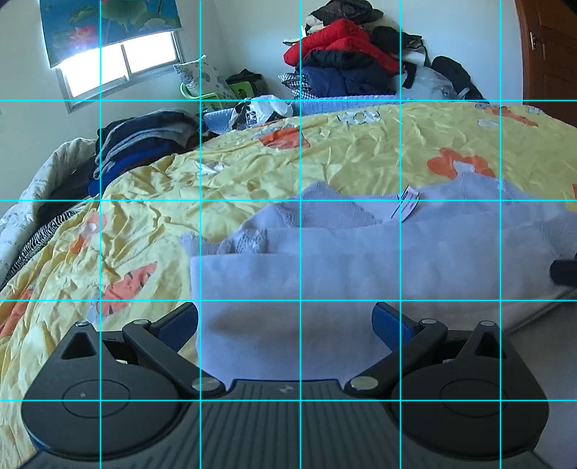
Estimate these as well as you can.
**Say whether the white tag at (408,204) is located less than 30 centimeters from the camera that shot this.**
yep

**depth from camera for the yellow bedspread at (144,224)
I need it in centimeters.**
32.8

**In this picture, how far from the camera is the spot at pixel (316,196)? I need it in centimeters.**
27.0

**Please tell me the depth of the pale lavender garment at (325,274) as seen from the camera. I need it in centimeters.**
19.0

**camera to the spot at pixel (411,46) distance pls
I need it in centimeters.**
120.5

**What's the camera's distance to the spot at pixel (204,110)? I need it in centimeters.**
178.3

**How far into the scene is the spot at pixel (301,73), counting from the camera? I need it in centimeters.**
135.3

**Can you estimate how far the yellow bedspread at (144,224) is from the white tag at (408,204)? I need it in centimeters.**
31.9

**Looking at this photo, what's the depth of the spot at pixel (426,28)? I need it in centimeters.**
125.2

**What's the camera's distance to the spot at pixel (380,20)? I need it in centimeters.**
122.7

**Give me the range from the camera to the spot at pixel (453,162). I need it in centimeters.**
29.0

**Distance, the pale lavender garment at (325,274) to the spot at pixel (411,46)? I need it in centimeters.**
175.1

